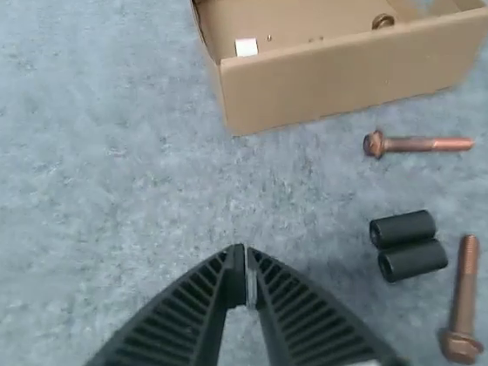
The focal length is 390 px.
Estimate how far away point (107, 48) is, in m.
0.349
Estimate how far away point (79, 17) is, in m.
0.376
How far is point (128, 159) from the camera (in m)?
0.280
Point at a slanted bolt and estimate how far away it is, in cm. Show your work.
Position in the image: (463, 297)
Edges: (457, 257), (462, 364)
Size in the image = sqrt((462 - 457)^2 + (364 - 257)^2) = 107 px
Real size ≈ 6.1 cm
Depth = focal length * real size / size in the image = 390 * 6.1 / 107 = 22.2 cm
